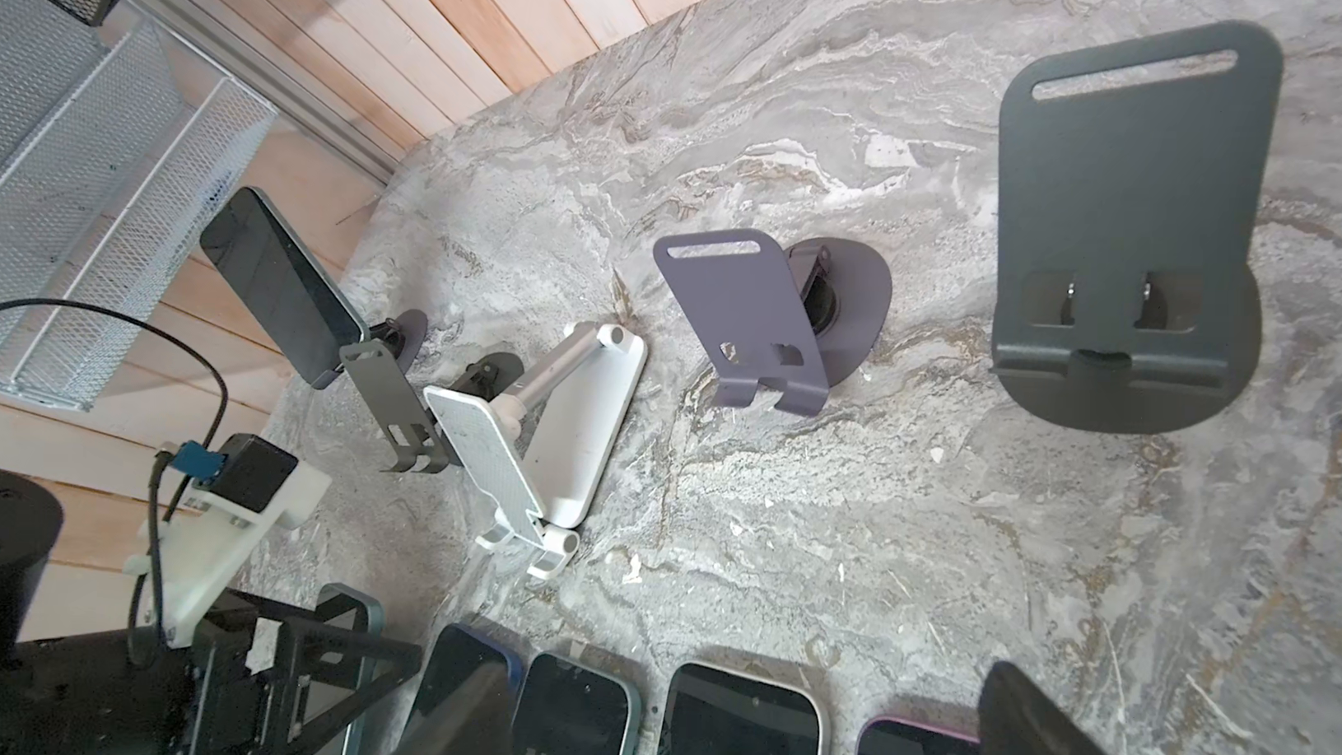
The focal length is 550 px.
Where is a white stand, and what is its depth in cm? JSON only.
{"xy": [531, 510], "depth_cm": 28.4}
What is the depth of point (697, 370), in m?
0.307
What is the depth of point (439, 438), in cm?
34.4
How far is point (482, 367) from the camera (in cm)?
39.7
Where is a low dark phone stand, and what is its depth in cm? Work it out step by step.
Pixel: (1124, 342)
Edge pixels: (1128, 432), (1143, 38)
Apparent size = √((1143 - 1128)² + (432 - 38)²) = 394 px
Actual size ≈ 11.8 cm
Distance from the camera = focal length · actual size / apparent size = 550 · 11.8 / 394 = 16.5 cm
